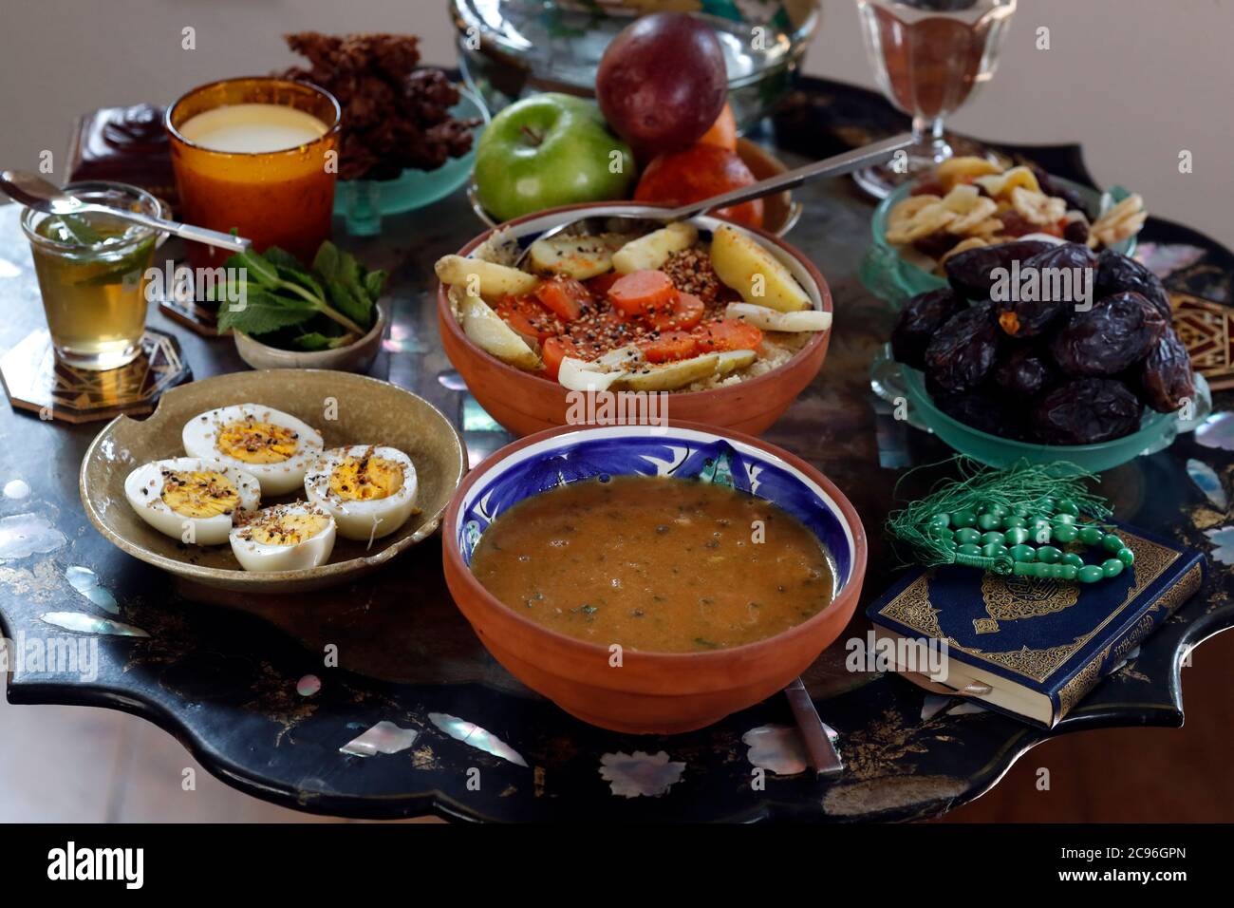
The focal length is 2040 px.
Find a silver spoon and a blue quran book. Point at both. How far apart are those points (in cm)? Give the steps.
Silver spoon: pixel (752, 192), depth ~ 94.9 cm
Blue quran book: pixel (1037, 627), depth ~ 78.2 cm
Offset in the image plane ~ 21.3 cm
Depth offset = 94.9 - 78.2 = 16.7 cm
Total distance = sqrt(offset in the image plane**2 + depth offset**2) = sqrt(21.3**2 + 16.7**2) = 27.1 cm
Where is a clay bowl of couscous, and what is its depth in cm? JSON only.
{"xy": [682, 403], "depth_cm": 82.7}
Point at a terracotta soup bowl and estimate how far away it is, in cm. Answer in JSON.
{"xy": [649, 672], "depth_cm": 69.8}
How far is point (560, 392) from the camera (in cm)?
83.4
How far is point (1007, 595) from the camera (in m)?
0.80
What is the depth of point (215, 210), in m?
0.97
